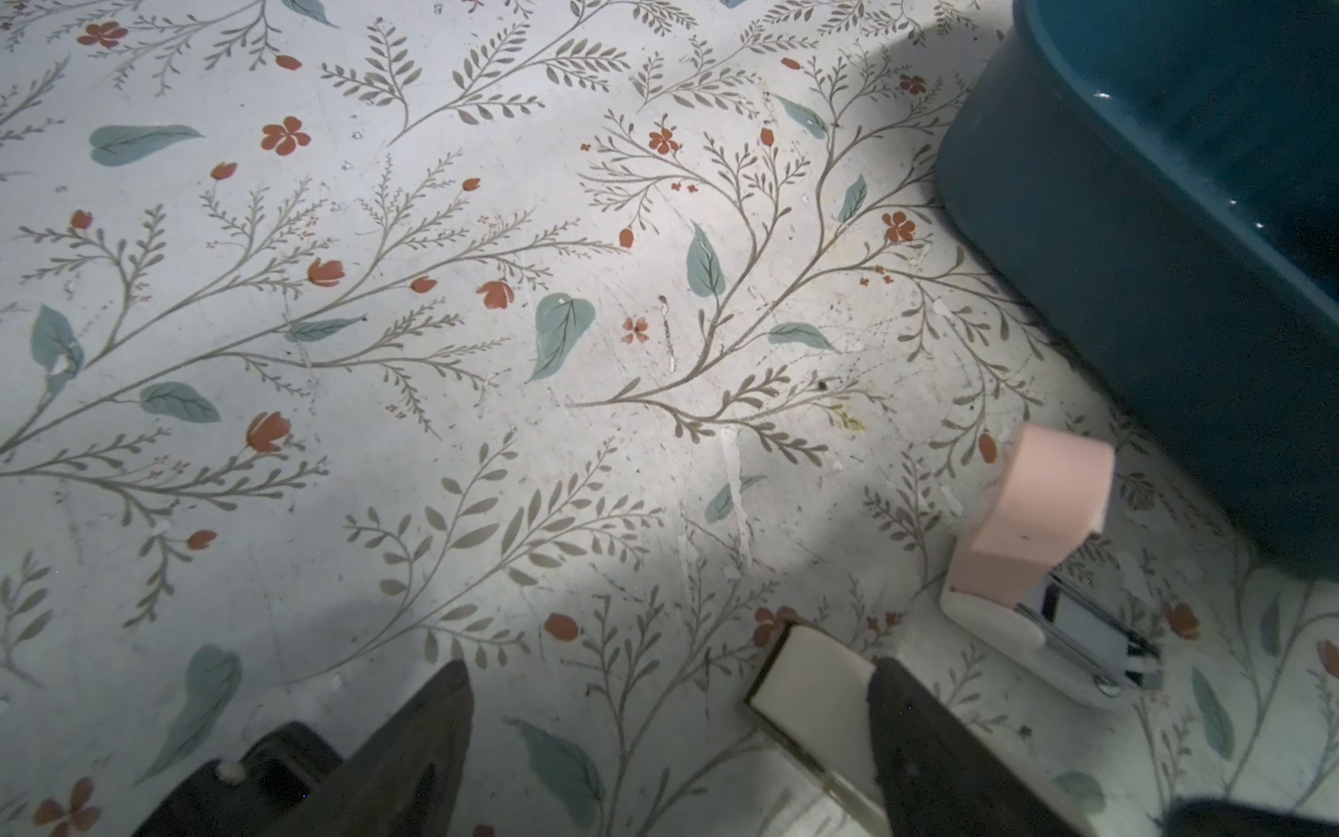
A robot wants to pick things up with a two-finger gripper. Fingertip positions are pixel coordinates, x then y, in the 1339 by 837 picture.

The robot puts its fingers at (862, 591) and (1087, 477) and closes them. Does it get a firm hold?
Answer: Yes

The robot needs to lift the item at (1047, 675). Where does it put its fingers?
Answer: [[985, 697], [1022, 401]]

